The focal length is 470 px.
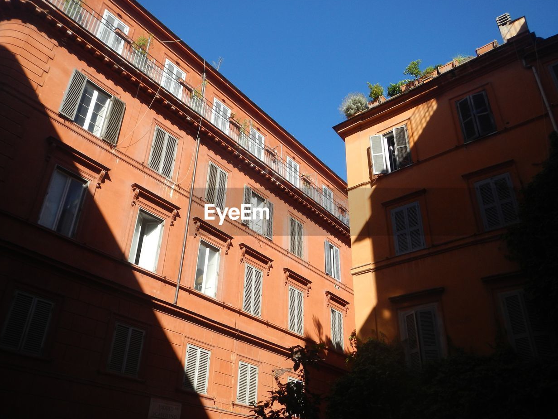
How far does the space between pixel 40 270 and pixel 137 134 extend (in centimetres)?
611

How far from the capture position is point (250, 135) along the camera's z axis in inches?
894

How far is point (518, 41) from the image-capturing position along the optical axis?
13.6m

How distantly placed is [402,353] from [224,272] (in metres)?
7.73

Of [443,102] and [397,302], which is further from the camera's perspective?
[443,102]

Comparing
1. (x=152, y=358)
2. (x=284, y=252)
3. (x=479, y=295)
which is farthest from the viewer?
(x=284, y=252)

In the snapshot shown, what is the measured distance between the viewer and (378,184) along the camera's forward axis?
14808 millimetres

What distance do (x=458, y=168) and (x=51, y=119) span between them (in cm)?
1188

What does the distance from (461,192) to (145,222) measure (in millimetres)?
9951

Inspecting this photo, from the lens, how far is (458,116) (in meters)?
14.1

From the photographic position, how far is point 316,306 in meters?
21.3

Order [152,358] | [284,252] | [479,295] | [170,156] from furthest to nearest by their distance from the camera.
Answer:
[284,252], [170,156], [152,358], [479,295]

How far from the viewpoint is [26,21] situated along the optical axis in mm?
14422

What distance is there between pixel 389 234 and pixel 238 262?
262 inches

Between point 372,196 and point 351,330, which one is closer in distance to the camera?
point 372,196

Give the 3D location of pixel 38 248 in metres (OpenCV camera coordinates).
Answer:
(-6.32, 1.01, 12.29)

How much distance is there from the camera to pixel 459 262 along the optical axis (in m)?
11.8

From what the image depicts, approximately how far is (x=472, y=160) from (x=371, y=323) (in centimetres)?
530

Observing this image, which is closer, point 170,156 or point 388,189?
point 388,189

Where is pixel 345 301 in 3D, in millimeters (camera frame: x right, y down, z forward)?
(3258, 4508, 23193)

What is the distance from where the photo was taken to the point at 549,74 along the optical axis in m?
12.9

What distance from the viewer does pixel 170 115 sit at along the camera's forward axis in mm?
17861

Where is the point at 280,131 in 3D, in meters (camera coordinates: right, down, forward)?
(0.09, -4.13, 24.97)
